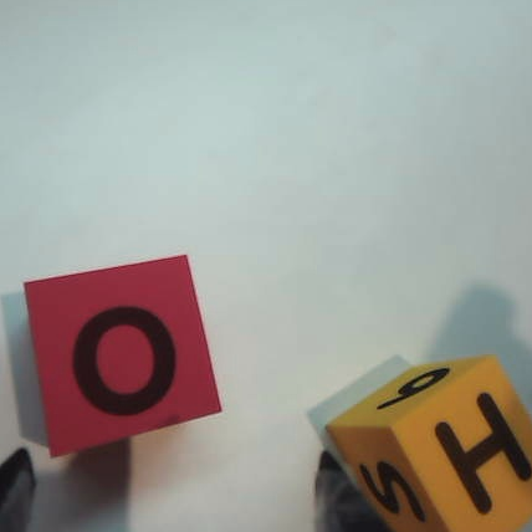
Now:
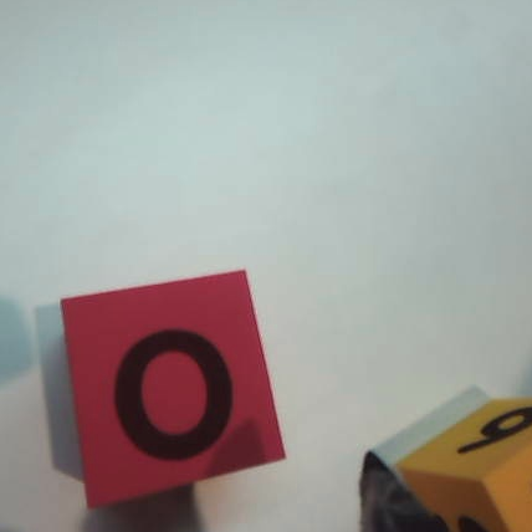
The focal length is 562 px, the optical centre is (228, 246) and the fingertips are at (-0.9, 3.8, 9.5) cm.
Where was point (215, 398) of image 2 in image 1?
[161, 363]
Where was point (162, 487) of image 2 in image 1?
[117, 438]
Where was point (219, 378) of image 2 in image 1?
[164, 346]
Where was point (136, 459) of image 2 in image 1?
[93, 416]
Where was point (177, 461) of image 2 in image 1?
[129, 416]
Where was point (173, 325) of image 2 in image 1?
[123, 303]
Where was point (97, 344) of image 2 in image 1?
[57, 320]
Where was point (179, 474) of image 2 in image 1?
[131, 426]
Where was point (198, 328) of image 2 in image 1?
[145, 305]
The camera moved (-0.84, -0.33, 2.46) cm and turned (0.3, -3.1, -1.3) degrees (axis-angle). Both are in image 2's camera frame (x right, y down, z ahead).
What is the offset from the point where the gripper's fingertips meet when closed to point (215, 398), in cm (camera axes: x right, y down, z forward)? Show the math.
In image 1: (161, 363)
Lens distortion: small
Corrected for the turn = (161, 363) rotated by (-0.3, 3.1, 1.3) degrees = (189, 364)
Parallax in y = 364 − 398 = -34 px
Pixels from centre = 364 − 246 = 118 px
Depth = (focal length × move down − pixels from centre × move ahead) ÷ parallax = (562 × (-0.33) − 118 × 2.46) ÷ (-34) = (-185.46 − 290.28) ÷ (-34) = -475.74 ÷ (-34) = 14.0 cm
Right of the camera = (x − centre x) × depth ÷ focal length = (215 − 228) × 14.0 ÷ 562 = -0.3 cm
Down from the camera = (y − centre y) × depth ÷ focal length = (398 − 246) × 14.0 ÷ 562 = 3.8 cm
Offset = (right, down, depth) − fingertips = (-0.3, 3.8, 14.0) − (-0.9, 3.8, 9.5) = (0.6, 0.0, 4.5) cm
Between the fingers? no
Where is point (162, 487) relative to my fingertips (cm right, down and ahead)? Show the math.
In image 1: (117, 438)
Lens distortion: small
Corrected for the turn = (117, 438) rotated by (-0.3, 3.1, 1.3) degrees = (144, 437)
Parallax in y = 437 − 487 = -50 px
Pixels from centre = 437 − 246 = 191 px
Depth = (focal length × move down − pixels from centre × move ahead) ÷ parallax = (562 × (-0.33) − 191 × 2.46) ÷ (-50) = (-185.46 − 469.86) ÷ (-50) = -655.32 ÷ (-50) = 13.1 cm
Right of the camera = (x − centre x) × depth ÷ focal length = (162 − 228) × 13.1 ÷ 562 = -1.5 cm
Down from the camera = (y − centre y) × depth ÷ focal length = (487 − 246) × 13.1 ÷ 562 = 5.6 cm
Offset = (right, down, depth) − fingertips = (-1.5, 5.6, 13.1) − (-0.9, 3.8, 9.5) = (-0.6, 1.8, 3.6) cm
Between the fingers? no
